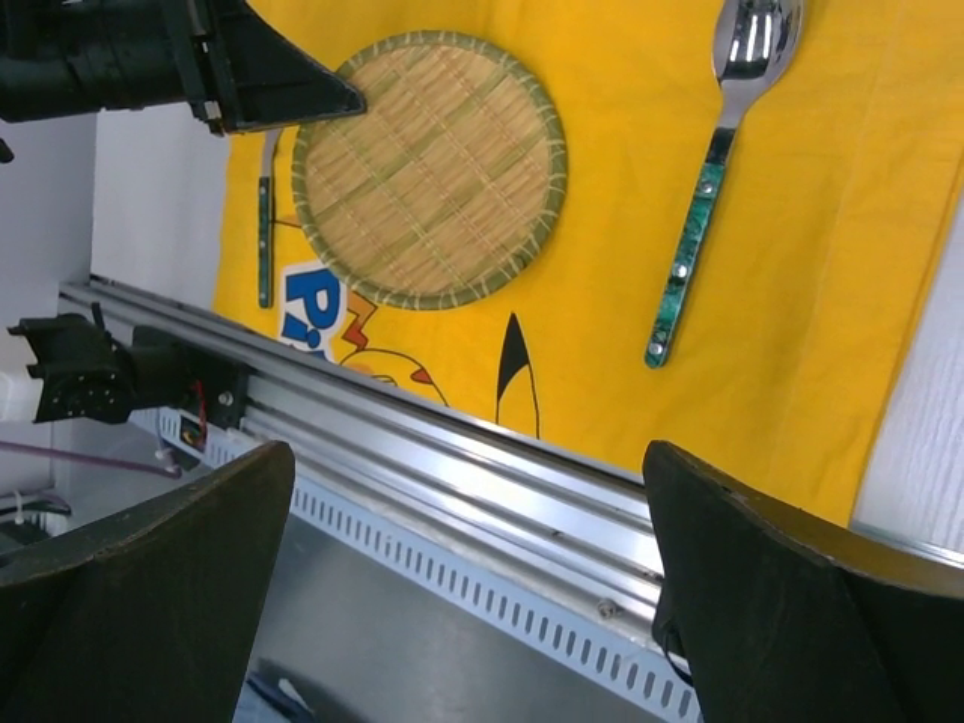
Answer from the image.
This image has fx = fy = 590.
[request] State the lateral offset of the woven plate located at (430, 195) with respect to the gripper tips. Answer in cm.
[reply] 3.1 centimeters left
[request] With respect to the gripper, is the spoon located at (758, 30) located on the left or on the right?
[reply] right
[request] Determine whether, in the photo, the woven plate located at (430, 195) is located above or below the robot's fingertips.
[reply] above
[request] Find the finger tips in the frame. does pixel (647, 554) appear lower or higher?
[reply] lower
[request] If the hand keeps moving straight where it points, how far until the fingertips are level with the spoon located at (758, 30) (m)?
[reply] 0.232 meters
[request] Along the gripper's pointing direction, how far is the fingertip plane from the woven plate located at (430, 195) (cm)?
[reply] 27.2 centimeters
